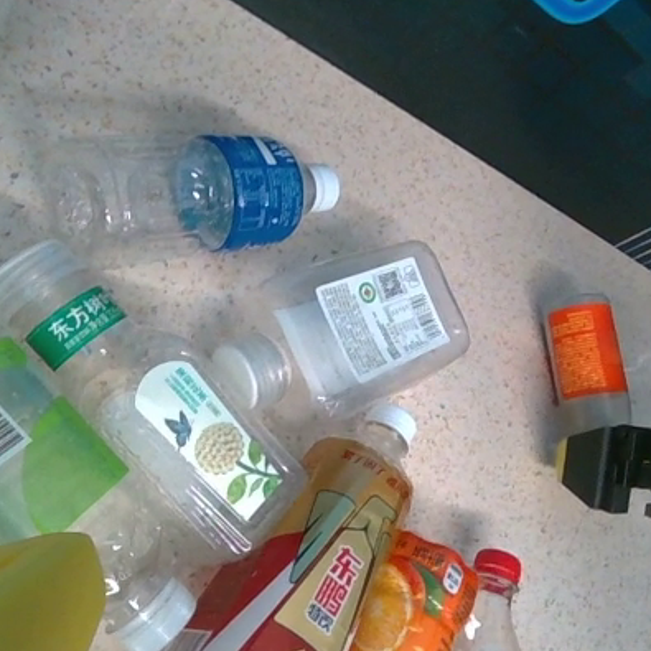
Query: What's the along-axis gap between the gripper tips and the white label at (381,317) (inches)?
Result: 11.0
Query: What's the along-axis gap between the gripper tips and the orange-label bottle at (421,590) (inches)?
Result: 6.5
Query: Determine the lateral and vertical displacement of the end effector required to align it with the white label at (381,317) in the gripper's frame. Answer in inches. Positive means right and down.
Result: [-0.9, 3.7]
